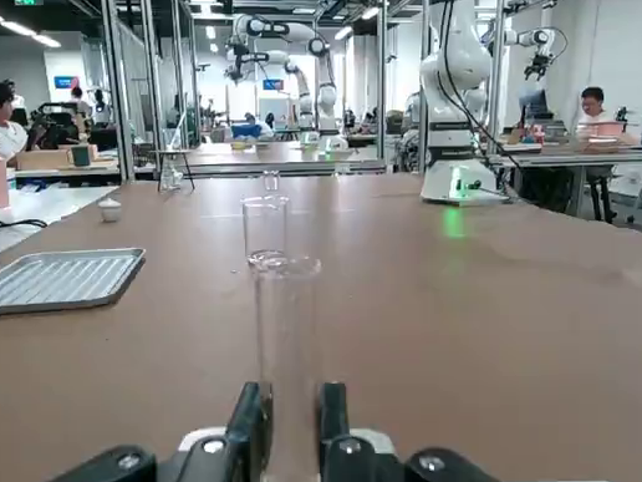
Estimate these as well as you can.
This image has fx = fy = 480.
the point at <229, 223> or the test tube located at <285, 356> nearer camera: test tube located at <285, 356>
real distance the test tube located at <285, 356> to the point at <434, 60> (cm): 123.2
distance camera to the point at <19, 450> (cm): 33.5
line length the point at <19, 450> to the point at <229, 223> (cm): 76.7
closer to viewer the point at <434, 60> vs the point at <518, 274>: point at <518, 274>
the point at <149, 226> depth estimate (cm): 106.6
